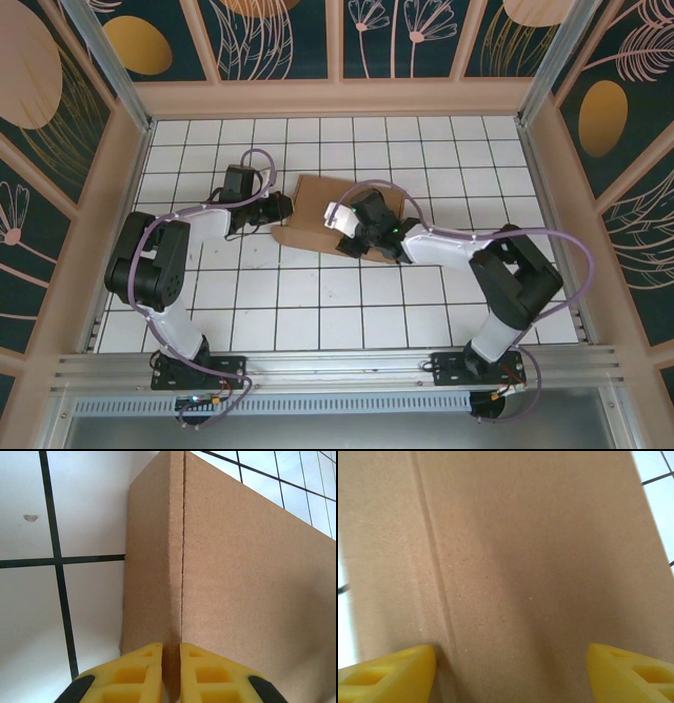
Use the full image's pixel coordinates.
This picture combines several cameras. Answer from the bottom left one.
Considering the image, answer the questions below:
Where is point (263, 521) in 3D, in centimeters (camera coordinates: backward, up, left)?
(-14.9, 4.1, -6.9)

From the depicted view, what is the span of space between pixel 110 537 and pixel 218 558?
6.9cm

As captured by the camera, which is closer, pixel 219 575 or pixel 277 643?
pixel 219 575

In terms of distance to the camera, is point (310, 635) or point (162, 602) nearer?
point (162, 602)

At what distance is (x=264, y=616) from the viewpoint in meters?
0.141

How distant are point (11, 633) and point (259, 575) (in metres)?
0.147

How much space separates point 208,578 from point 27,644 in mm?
98

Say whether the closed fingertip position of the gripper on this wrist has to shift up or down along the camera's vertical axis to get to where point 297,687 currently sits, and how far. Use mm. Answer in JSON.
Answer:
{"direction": "down", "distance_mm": 53}

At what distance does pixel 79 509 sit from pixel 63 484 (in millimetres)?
16

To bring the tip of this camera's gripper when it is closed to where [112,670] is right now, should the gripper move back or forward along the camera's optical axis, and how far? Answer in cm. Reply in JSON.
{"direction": "back", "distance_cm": 2.5}

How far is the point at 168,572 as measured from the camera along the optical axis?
0.096m

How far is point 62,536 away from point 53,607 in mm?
39

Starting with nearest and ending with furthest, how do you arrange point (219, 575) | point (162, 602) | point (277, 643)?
point (162, 602) → point (219, 575) → point (277, 643)

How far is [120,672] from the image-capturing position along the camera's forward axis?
7.1 cm

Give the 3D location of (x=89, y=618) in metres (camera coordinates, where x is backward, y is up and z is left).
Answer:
(-0.121, -0.024, 0.045)

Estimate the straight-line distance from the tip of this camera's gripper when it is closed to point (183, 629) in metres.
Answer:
0.013

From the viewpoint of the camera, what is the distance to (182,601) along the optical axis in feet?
0.324

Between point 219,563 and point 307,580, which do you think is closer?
point 219,563

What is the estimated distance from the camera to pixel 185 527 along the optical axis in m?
0.104

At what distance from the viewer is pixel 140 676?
0.072m

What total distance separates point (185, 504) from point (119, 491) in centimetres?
5.9

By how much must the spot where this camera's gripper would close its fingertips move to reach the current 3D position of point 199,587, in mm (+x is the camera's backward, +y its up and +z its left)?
(-14, 29, -16)

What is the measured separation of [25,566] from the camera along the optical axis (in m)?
0.105

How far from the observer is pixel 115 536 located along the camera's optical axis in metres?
0.136

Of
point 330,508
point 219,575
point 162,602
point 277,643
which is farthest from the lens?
point 330,508

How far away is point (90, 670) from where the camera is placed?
68mm

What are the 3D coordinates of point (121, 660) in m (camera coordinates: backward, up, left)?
(-0.075, -0.030, 0.017)
